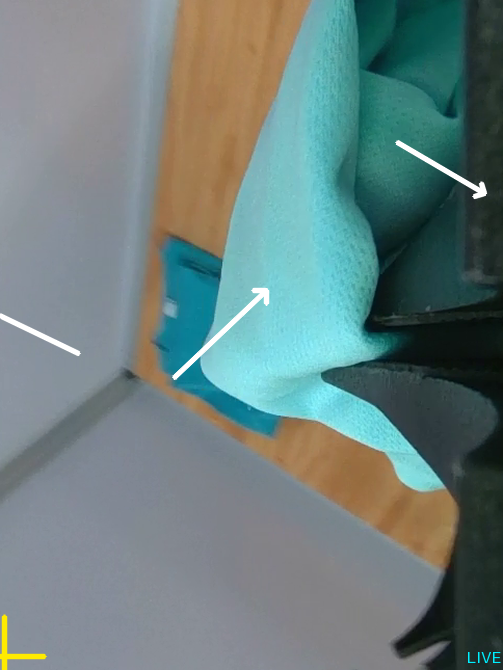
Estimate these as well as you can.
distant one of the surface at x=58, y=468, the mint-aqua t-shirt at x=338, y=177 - The surface at x=58, y=468
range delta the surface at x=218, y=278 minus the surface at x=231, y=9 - 16.9 cm
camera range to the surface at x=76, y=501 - 89.5 cm
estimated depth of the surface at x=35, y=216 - 71.9 cm
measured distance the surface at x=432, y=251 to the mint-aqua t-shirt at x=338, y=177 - 3.0 cm
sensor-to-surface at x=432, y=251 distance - 8.2 cm
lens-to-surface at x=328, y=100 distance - 10.6 cm
